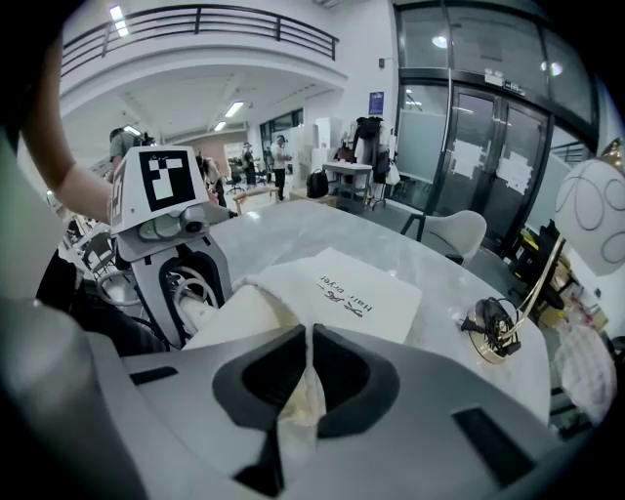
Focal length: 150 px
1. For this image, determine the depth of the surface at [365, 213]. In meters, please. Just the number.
2.36
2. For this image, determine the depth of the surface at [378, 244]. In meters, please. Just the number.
0.43
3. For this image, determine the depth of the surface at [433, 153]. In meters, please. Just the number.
1.79
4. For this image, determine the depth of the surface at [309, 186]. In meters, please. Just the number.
2.15
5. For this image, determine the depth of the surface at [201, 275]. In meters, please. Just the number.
0.16
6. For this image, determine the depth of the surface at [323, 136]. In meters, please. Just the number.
2.63
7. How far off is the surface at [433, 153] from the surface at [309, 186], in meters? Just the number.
2.23
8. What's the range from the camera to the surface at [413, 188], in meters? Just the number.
2.38
